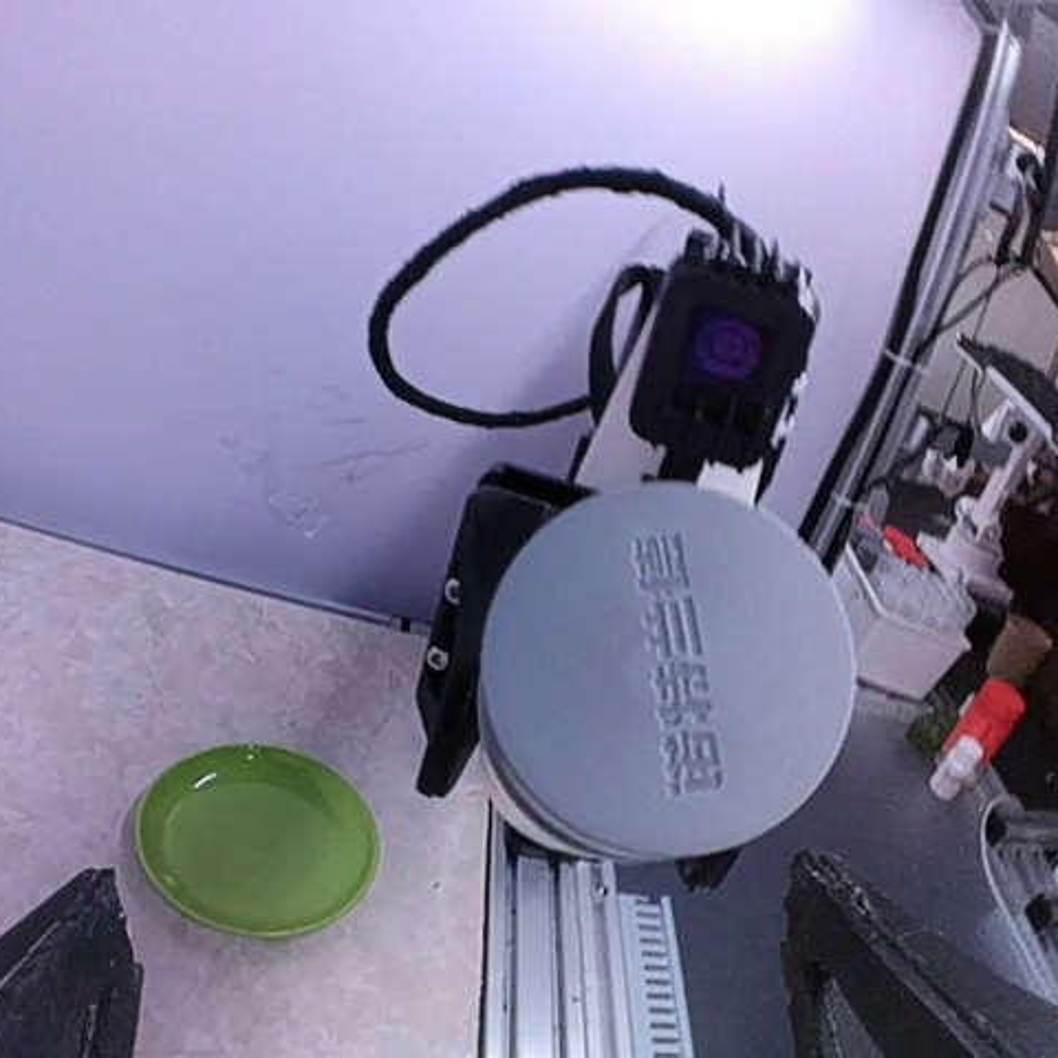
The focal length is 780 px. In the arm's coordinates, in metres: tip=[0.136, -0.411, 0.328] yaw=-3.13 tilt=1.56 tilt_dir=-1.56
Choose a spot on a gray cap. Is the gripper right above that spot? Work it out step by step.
Gray cap: at (668, 671)
Where the gripper would land: below the picture
Error right in the picture: about 0.018 m
Error up in the picture: about 0.013 m
Picture right, in the arm's axes = (cos(yaw), sin(yaw)) = (cos(-3.13), sin(-3.13)) = (-1.000, -0.012)
Picture up, in the arm's axes = (-sin(yaw), cos(yaw)) = (0.012, -1.000)
Move = error right * picture right + error up * picture up = 0.018 * (-1.000, -0.012) + 0.013 * (0.012, -1.000) = (-0.018, -0.013) m
New position = tip + move = (0.136, -0.411) + (-0.018, -0.013) = (0.118, -0.424) m
Length of the move = sqrt((-0.018)^2 + (-0.013)^2) = 0.022 m
Lined up (within 0.02 m)? 0.022 >= 0.02, so no
